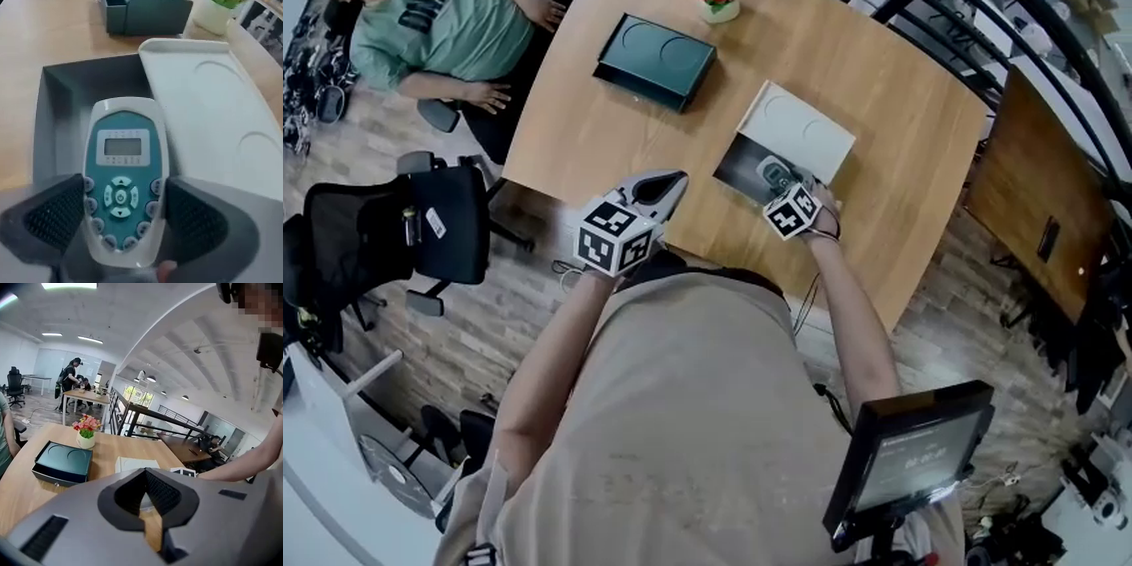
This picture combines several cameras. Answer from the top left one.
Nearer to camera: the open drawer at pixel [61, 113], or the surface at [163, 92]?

Of the open drawer at pixel [61, 113] and the surface at [163, 92], the one in front from the camera's view is the surface at [163, 92].

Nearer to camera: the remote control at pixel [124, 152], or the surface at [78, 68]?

Of the remote control at pixel [124, 152] and the surface at [78, 68], the one in front from the camera's view is the remote control at pixel [124, 152].

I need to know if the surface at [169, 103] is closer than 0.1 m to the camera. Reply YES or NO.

NO

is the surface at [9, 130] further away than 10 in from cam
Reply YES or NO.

NO

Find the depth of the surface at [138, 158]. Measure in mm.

In camera coordinates, the surface at [138, 158] has a depth of 97 mm.

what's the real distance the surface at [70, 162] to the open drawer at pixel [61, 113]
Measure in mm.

The vector from the surface at [70, 162] to the open drawer at pixel [61, 113] has a length of 67 mm.

